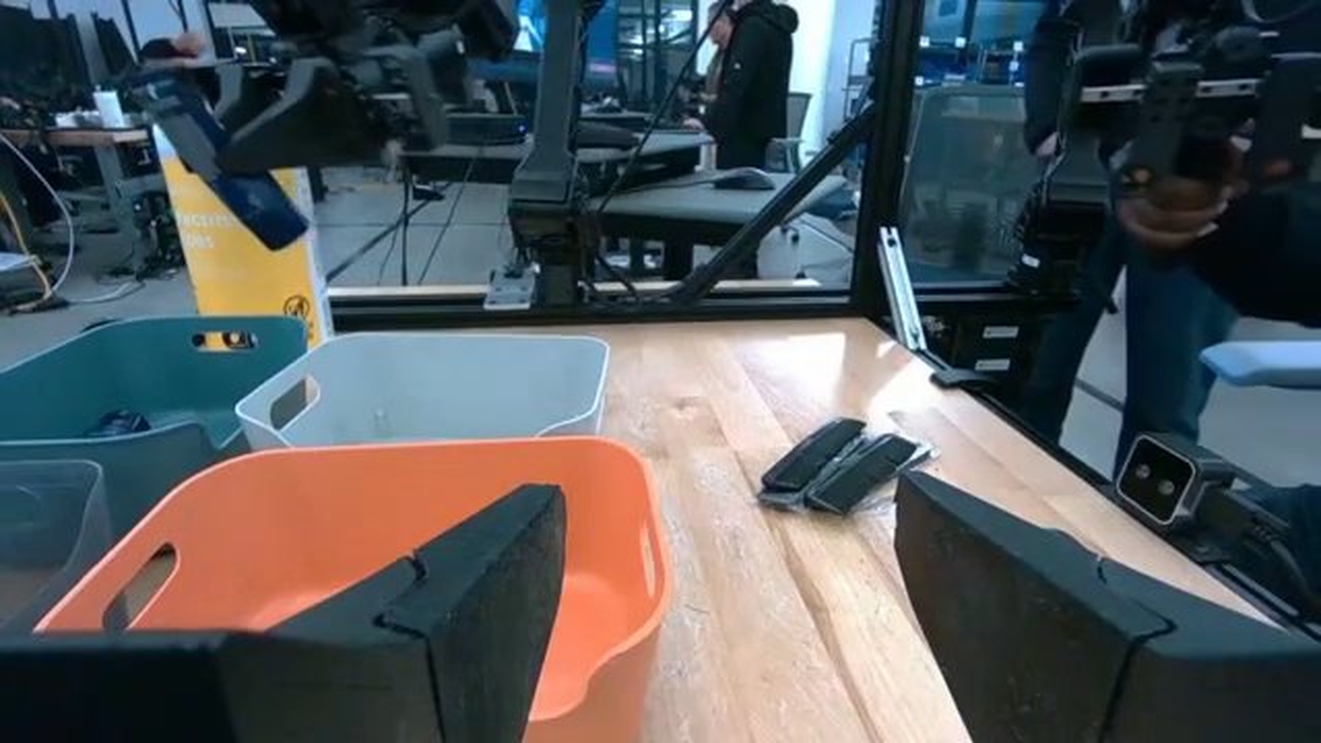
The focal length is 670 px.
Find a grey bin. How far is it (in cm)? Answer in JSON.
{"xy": [382, 389], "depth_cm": 48.1}
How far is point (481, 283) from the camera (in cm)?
82.9
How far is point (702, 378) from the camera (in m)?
0.612
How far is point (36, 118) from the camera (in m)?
3.298
